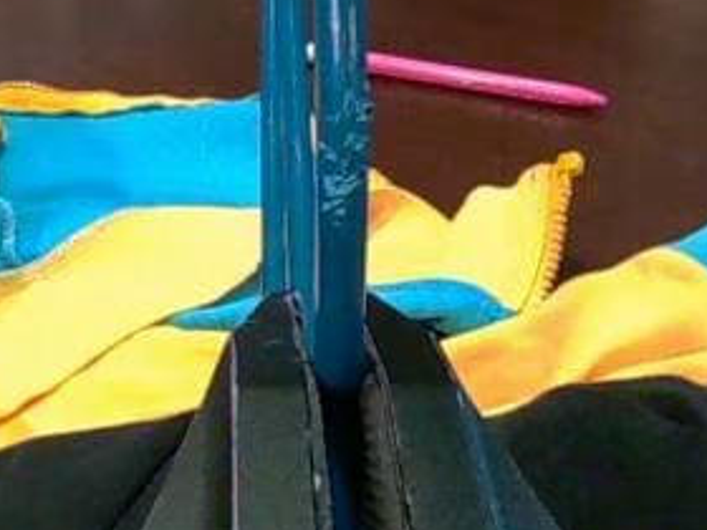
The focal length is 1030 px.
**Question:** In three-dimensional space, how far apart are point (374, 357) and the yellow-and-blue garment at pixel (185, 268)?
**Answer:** 0.255 m

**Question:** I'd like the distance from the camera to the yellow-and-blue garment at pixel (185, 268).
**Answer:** 0.339 m

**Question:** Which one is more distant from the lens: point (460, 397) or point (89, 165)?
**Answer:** point (89, 165)

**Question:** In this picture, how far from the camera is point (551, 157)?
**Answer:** 0.423 m

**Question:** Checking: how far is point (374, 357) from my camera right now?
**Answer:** 0.091 m

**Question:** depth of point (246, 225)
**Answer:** 0.355 m

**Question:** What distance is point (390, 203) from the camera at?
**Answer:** 0.369 m

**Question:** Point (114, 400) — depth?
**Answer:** 0.302 m

